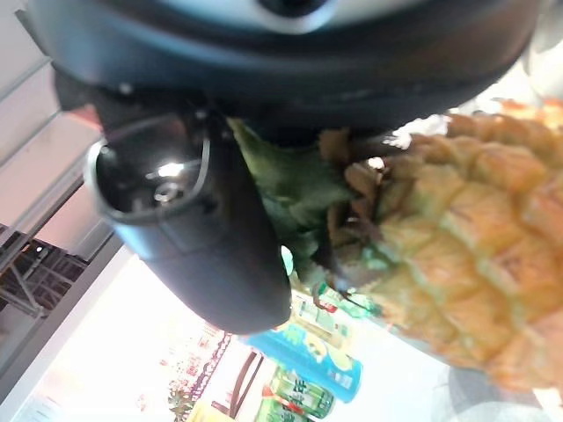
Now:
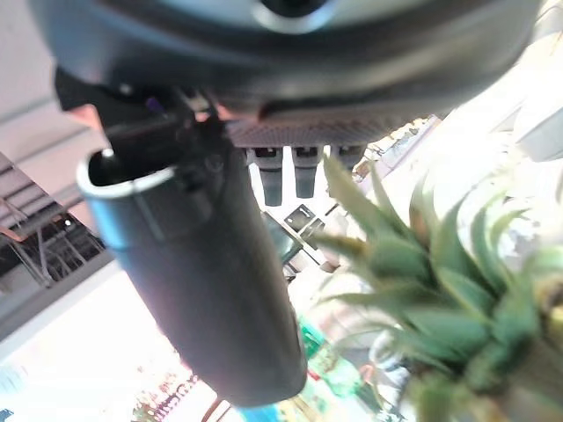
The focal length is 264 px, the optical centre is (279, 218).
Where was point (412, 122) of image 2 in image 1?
moved
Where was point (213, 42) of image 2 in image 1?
on the gripper
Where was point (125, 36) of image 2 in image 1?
on the gripper
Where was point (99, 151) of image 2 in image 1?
on the gripper
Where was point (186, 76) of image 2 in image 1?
on the gripper
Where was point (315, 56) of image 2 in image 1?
on the gripper
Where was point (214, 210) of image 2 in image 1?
on the gripper
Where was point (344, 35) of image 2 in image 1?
on the gripper
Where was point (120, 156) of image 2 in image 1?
on the gripper
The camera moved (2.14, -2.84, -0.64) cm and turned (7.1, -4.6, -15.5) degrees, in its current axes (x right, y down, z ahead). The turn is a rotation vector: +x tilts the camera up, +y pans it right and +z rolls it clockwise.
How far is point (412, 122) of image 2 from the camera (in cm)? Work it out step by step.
Same point in image 1: it moved, so can't triangulate
Depth: about 6.7 cm
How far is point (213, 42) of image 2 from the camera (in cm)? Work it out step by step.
Same point in image 1: it moves with the camera, so can't triangulate
Depth: about 4.6 cm
